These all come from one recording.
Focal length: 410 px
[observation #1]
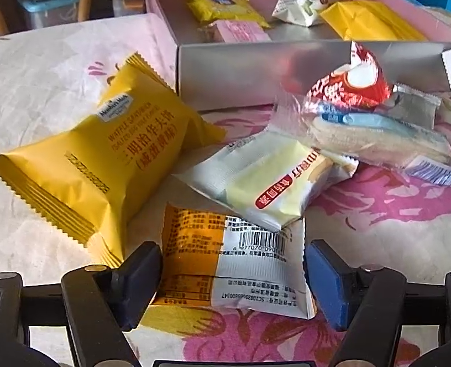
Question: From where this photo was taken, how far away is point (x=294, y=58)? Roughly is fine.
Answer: 25 centimeters.

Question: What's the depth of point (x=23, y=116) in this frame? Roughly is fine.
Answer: 26 centimeters.

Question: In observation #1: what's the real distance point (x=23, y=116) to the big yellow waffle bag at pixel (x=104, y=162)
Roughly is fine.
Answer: 13 centimeters.

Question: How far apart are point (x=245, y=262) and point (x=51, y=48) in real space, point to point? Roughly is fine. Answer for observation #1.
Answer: 30 centimeters.

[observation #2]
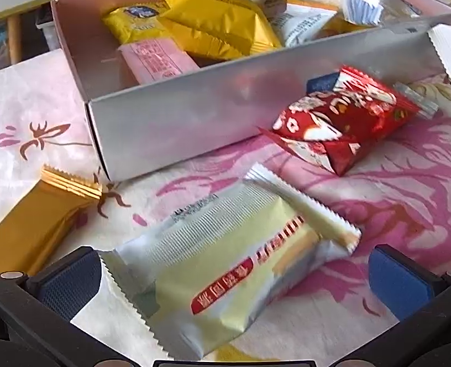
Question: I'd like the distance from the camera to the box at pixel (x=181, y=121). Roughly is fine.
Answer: 19 centimeters.

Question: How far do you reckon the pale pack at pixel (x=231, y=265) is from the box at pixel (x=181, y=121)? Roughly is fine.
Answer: 7 centimeters.

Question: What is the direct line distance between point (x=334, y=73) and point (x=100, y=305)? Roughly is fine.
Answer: 16 centimeters.

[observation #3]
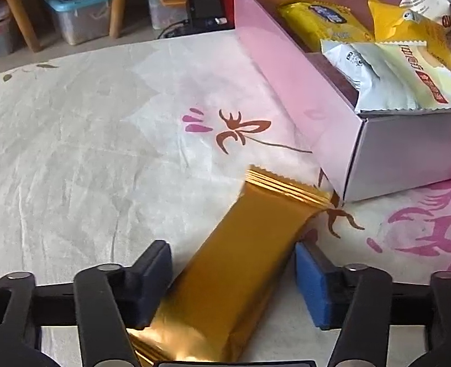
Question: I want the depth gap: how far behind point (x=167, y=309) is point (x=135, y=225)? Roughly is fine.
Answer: 5 centimeters.

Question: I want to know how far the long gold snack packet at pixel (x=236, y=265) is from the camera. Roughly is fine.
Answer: 15 centimeters.

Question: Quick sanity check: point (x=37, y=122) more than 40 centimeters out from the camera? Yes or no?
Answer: No.

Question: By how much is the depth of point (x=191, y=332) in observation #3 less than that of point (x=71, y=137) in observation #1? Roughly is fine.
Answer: 4 centimeters.

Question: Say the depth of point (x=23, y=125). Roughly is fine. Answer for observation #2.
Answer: 25 centimeters.

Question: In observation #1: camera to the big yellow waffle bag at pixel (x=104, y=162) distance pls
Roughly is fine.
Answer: 17 centimeters.

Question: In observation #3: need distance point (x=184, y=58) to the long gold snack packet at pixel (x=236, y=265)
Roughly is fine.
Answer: 19 centimeters.

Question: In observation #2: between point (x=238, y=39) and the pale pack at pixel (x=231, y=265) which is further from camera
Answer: Point (x=238, y=39).

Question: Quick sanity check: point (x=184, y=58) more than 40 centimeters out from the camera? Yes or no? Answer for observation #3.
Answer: No.

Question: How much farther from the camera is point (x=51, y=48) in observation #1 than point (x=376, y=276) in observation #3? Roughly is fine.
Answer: 24 centimeters.

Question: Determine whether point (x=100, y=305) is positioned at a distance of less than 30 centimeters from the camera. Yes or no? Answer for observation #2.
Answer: Yes.

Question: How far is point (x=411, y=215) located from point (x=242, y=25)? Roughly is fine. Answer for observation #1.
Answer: 20 centimeters.

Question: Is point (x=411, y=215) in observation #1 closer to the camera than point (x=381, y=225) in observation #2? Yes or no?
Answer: No.

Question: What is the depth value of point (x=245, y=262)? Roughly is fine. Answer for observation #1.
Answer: 14 centimeters.

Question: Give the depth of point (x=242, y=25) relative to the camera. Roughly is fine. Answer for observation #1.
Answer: 31 centimeters.

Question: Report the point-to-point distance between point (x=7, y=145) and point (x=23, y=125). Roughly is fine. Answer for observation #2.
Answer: 2 centimeters.

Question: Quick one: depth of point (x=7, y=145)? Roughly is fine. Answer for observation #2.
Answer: 23 centimeters.

